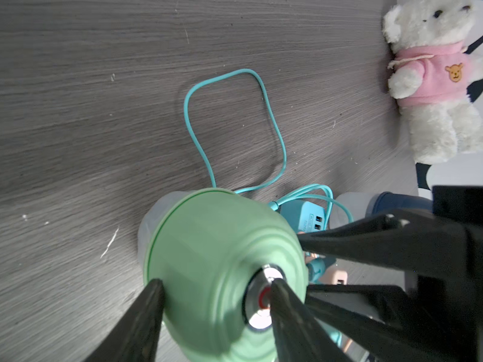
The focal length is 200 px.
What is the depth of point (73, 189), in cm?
14.6
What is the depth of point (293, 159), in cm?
27.2
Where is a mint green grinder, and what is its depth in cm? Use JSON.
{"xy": [217, 244], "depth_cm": 8.5}
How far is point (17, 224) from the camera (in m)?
0.130
